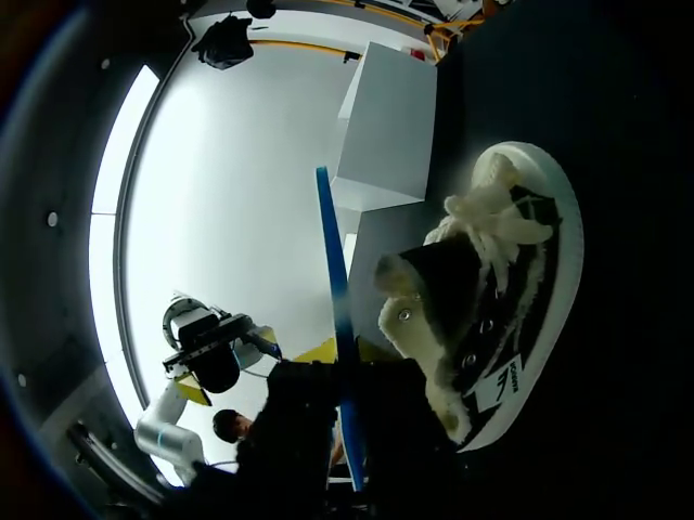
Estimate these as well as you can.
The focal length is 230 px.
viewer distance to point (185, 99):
111.0 cm.
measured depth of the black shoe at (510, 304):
9.6 cm.
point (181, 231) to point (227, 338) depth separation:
103.2 cm.
